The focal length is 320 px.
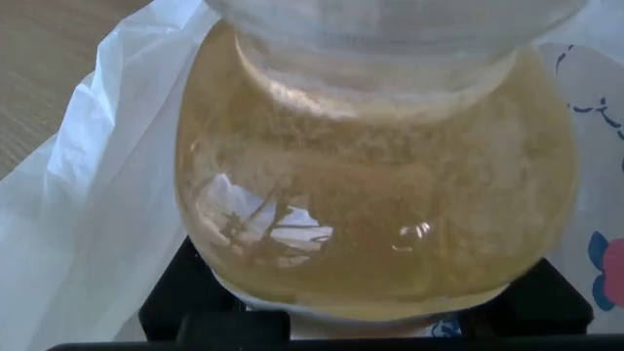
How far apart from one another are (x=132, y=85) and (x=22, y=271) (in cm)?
9.1

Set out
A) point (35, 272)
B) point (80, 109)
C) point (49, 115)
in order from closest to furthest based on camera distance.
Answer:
1. point (35, 272)
2. point (80, 109)
3. point (49, 115)

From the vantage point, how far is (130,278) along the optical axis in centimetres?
14.9

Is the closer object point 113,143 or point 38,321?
point 38,321

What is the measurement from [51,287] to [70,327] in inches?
0.84

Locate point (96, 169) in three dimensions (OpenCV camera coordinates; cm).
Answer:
(-10.0, -0.2, 14.8)

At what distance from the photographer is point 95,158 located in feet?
0.487

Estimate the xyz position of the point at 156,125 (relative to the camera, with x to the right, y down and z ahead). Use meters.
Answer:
(-0.078, -0.025, 0.160)

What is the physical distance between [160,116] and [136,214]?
50 millimetres

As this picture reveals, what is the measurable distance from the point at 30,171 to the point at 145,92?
0.059 metres

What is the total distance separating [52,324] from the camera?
129 millimetres

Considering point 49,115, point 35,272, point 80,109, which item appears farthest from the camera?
point 49,115

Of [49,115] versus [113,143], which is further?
[49,115]

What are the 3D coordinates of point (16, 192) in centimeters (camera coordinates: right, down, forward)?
(-12.0, 0.8, 12.8)

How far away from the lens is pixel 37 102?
25.9 cm

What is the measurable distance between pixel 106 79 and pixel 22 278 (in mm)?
92

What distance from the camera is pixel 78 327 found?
13.8 cm

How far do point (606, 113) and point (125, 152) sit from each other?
229 millimetres

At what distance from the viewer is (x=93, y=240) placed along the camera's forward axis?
141 mm

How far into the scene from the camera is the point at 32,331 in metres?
0.122

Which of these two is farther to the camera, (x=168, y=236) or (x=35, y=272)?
(x=168, y=236)

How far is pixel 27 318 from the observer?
121mm

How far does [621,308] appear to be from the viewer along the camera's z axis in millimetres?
123
